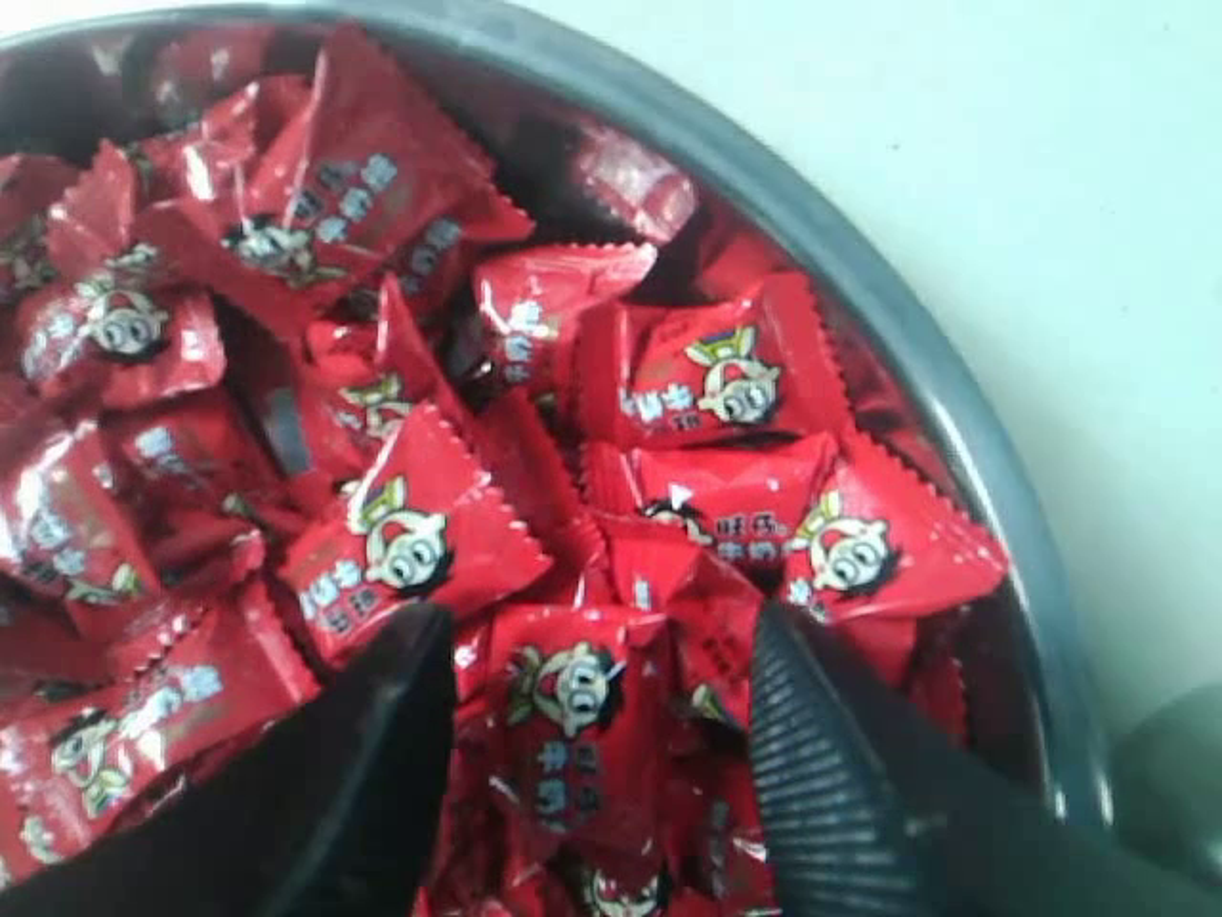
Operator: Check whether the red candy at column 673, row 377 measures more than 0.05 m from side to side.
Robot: No
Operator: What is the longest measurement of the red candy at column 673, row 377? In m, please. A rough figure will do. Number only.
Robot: 0.04
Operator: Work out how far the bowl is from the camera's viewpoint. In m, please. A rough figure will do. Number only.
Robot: 0.14
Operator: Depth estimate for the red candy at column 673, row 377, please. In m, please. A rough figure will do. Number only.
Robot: 0.14
